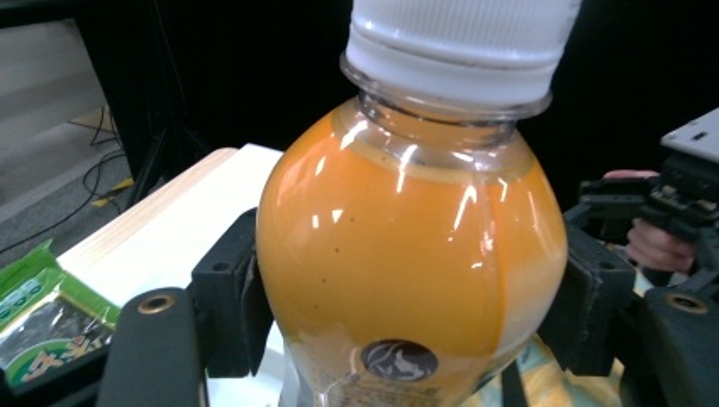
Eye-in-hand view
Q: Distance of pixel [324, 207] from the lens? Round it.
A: Pixel [324, 207] is at a depth of 6 centimetres.
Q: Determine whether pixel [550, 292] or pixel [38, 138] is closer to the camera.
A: Checking pixel [550, 292] against pixel [38, 138], the one with less depth is pixel [550, 292].
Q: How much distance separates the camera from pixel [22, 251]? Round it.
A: Along the camera's viewing axis, pixel [22, 251] is 121 centimetres out.
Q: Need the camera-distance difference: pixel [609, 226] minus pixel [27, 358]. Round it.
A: Pixel [609, 226] is farther from the camera than pixel [27, 358] by 11 centimetres.
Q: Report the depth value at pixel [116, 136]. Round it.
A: The distance from the camera to pixel [116, 136] comes out to 180 centimetres.
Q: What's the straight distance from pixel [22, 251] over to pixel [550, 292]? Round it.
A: The real-world distance between pixel [22, 251] and pixel [550, 292] is approximately 163 centimetres.
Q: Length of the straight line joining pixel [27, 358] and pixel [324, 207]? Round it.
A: The distance of pixel [27, 358] from pixel [324, 207] is about 27 centimetres.
